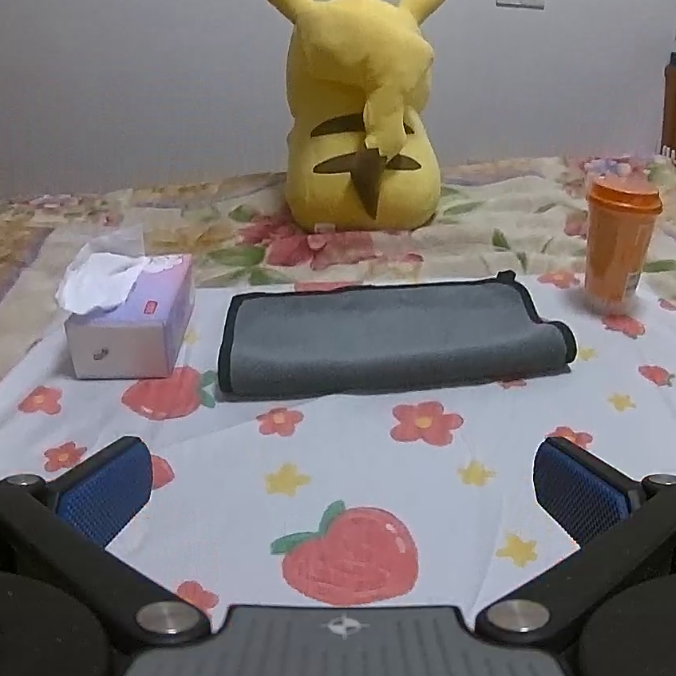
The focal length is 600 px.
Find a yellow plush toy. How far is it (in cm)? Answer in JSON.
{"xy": [361, 157], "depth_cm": 79.6}
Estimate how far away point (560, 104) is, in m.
1.854
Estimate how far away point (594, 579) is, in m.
0.066
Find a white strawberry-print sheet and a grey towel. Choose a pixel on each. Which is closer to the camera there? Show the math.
White strawberry-print sheet: pixel (343, 500), depth ≈ 35.9 cm
Grey towel: pixel (436, 334), depth ≈ 52.9 cm
Compare the depths: 35.9 < 52.9
Answer: white strawberry-print sheet
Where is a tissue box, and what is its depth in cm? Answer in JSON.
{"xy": [131, 341], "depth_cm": 47.2}
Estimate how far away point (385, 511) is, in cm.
35.0
